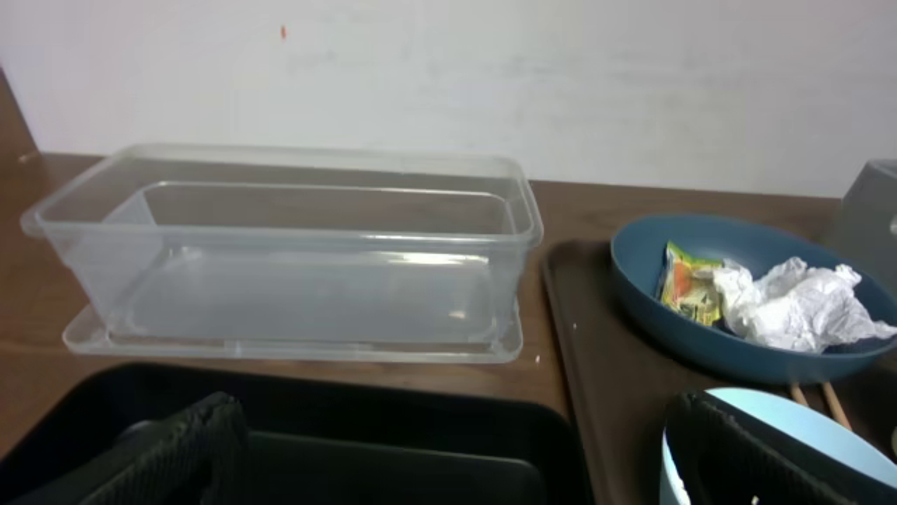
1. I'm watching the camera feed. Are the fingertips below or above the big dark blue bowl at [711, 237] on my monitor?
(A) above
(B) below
(B)
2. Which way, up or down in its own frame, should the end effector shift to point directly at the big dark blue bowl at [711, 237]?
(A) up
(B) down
(B)
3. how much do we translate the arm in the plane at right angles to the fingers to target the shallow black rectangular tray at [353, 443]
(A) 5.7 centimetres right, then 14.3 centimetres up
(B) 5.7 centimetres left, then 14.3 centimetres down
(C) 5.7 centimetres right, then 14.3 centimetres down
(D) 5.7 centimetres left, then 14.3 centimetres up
(B)
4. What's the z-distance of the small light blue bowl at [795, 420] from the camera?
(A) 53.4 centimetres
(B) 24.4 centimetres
(B)
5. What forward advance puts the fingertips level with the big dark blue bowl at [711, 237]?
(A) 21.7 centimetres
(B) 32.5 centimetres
(B)
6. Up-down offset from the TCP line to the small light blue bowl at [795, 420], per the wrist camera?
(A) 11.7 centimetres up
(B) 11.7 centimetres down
(B)
